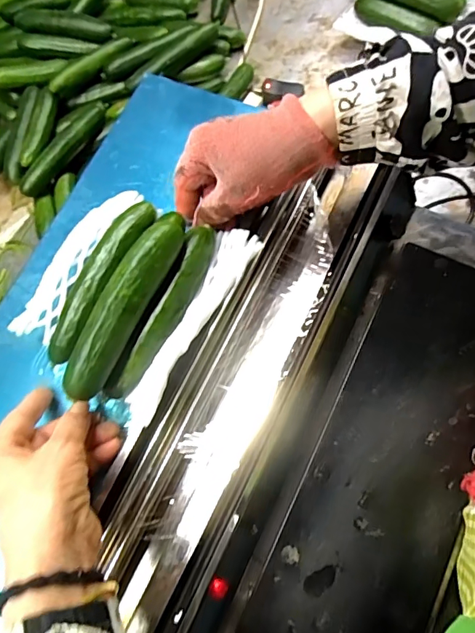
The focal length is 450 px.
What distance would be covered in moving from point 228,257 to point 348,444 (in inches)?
7.22

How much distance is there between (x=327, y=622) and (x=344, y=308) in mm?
251

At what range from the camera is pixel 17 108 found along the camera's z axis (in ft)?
2.131

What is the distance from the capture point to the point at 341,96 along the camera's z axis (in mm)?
274

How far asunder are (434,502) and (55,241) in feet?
1.305

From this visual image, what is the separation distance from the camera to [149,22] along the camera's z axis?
0.674 meters

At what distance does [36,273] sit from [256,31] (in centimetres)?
51.9

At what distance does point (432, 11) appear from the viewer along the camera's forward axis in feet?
1.875

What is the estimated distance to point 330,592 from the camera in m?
0.341

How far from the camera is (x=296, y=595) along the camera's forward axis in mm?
341

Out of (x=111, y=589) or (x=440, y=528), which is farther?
(x=440, y=528)

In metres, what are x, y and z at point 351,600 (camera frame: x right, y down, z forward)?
(0.087, 0.216, 0.338)

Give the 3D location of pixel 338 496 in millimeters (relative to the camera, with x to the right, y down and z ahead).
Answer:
(81, 146, 359)

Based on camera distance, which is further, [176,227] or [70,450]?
[176,227]

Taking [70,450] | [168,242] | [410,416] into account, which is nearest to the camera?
[70,450]

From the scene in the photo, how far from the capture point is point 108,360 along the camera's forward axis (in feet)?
1.015

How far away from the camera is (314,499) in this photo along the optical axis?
1.183 feet

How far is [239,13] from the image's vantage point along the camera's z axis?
0.692 m

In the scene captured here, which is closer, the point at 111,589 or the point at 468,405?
the point at 111,589

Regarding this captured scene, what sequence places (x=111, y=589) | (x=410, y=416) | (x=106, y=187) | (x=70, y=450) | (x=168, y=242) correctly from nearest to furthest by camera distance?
(x=111, y=589), (x=70, y=450), (x=168, y=242), (x=410, y=416), (x=106, y=187)

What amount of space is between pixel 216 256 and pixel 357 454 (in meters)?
0.198

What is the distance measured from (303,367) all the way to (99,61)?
0.537 metres

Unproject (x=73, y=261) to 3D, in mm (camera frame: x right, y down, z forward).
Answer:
(-139, -47, 376)
